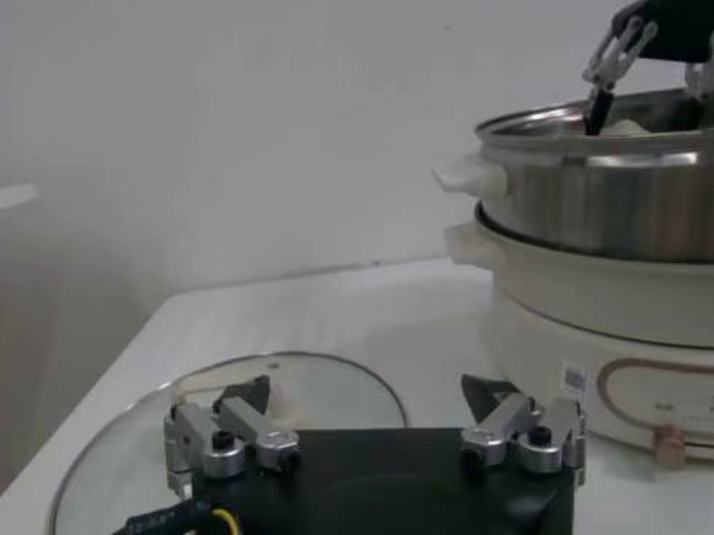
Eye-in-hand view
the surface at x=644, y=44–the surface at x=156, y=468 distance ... 521mm
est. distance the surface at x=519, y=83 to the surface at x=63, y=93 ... 639mm
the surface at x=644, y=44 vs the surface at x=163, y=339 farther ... the surface at x=163, y=339
